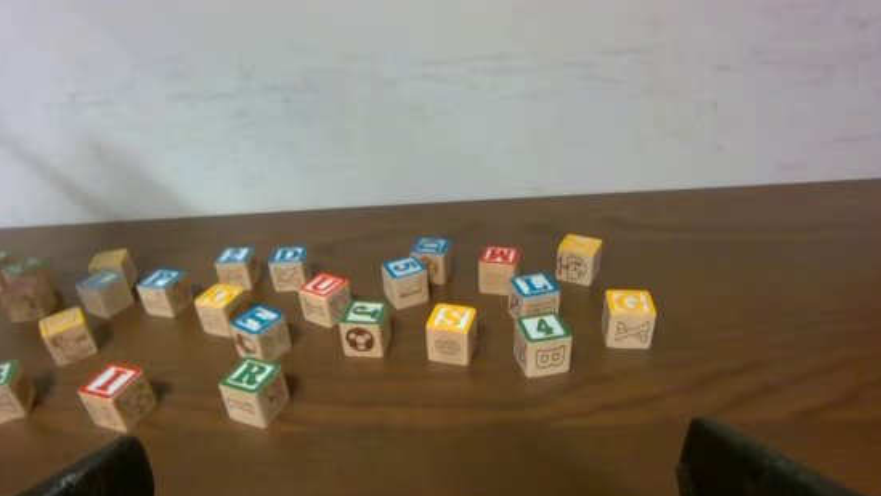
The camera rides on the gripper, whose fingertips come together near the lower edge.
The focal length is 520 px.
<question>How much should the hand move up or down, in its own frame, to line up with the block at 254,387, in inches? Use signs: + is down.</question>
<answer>5</answer>
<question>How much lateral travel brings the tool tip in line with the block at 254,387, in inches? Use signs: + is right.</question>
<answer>-4</answer>
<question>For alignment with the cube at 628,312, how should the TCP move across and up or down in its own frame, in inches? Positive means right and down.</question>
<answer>[6, 4]</answer>
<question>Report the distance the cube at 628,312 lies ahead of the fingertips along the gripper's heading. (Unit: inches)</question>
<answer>10</answer>
